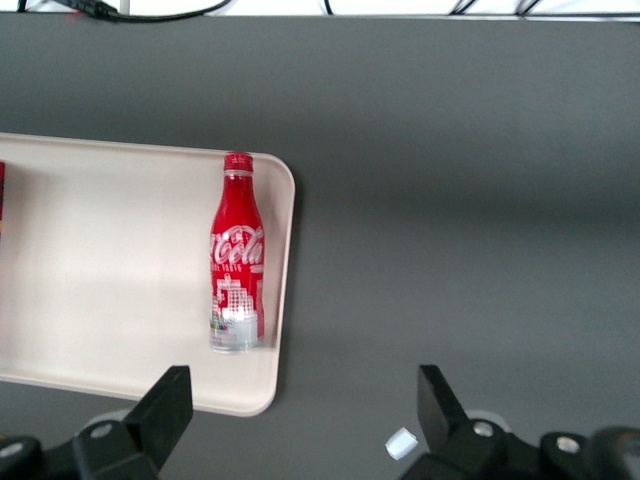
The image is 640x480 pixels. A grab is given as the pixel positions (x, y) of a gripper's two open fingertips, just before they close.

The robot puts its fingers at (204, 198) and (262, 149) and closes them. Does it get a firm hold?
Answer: No

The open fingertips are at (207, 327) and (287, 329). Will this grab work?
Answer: No

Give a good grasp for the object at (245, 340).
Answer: [[208, 251], [275, 252]]

